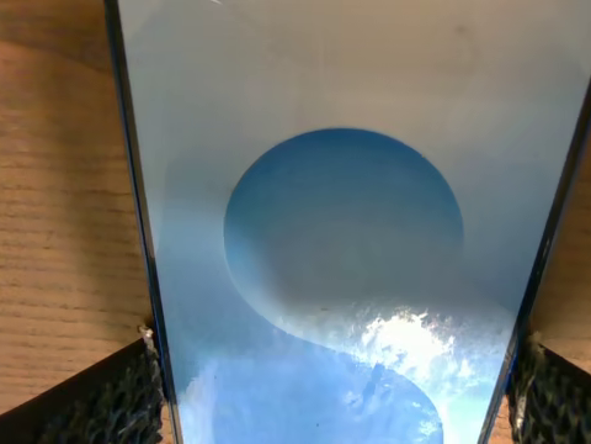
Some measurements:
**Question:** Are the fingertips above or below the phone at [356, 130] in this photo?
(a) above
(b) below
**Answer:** (b)

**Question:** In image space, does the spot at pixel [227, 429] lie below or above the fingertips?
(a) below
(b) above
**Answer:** (a)

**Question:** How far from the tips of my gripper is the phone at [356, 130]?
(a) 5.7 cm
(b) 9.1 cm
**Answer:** (a)

